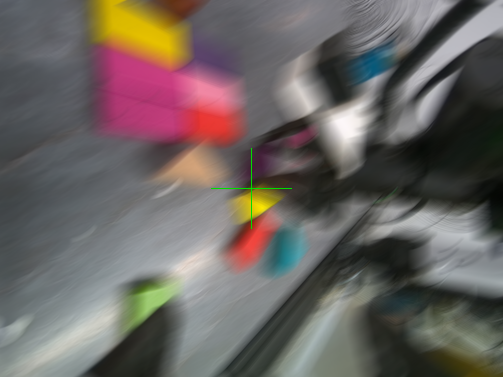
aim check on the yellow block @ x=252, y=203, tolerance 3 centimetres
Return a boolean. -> false
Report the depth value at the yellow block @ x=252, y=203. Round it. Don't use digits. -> twenty-five centimetres
